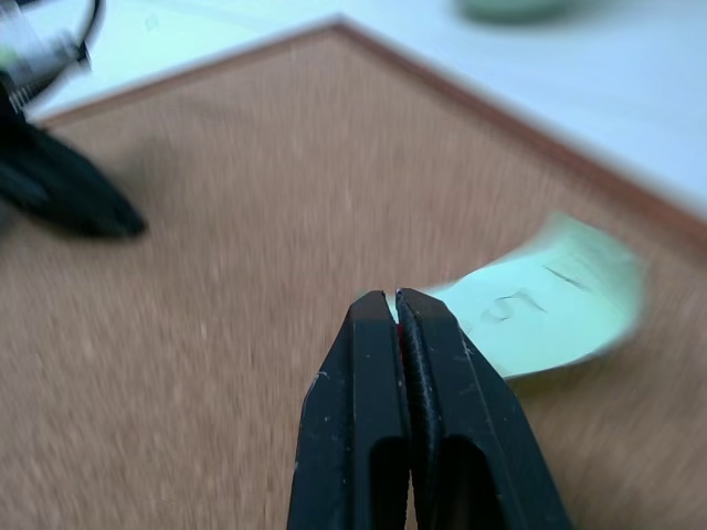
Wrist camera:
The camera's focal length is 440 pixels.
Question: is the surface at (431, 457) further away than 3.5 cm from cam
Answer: yes

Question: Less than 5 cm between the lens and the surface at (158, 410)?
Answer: no

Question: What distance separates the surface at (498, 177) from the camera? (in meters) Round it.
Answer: Approximately 0.18 m.

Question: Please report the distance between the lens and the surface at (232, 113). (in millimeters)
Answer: It's about 255 mm away.

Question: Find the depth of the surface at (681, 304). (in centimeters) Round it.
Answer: Its depth is about 12 cm.

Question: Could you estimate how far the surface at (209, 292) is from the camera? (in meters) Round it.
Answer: I'd say 0.16 m.

